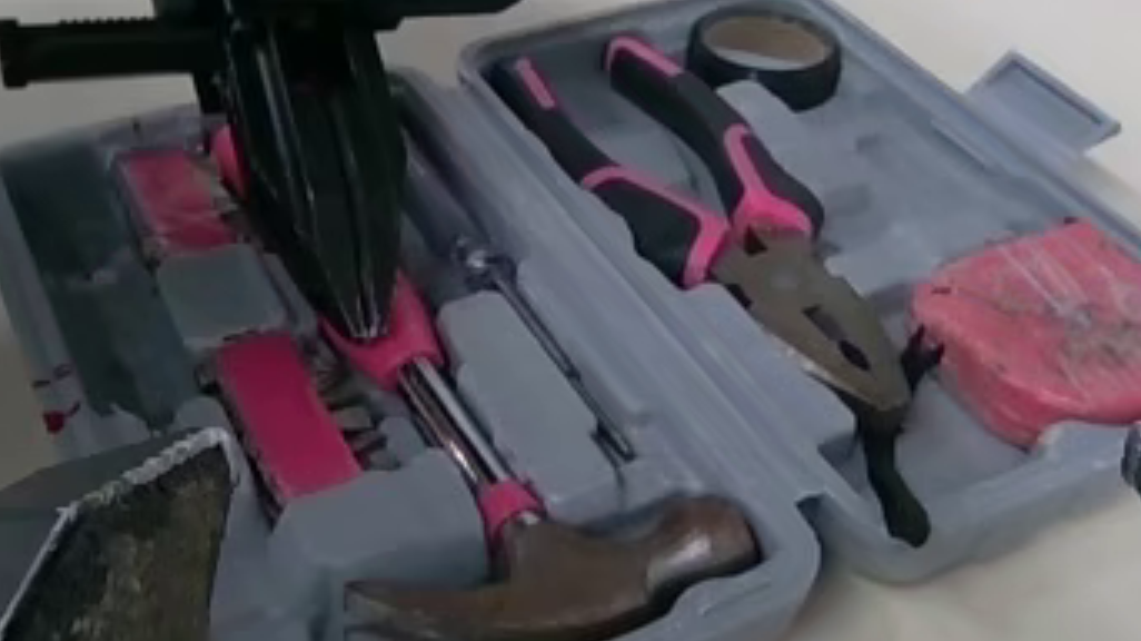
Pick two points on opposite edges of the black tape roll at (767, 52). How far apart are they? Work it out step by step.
Physical size ≈ 4.4 cm
Endpoints: (691, 29), (838, 74)
Apparent size = √((838 − 691)² + (74 − 29)²) = 154 px
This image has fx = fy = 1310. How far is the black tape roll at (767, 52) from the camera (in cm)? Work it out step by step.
Distance = focal length × physical size / apparent size = 1310 × 4.4 / 154 = 37.4 cm
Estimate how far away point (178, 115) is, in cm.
32.4
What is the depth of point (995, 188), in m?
0.333
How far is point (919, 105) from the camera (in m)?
0.355
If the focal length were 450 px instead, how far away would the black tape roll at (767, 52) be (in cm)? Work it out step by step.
Distance = focal length × physical size / apparent size = 450 × 4.4 / 154 = 12.9 cm
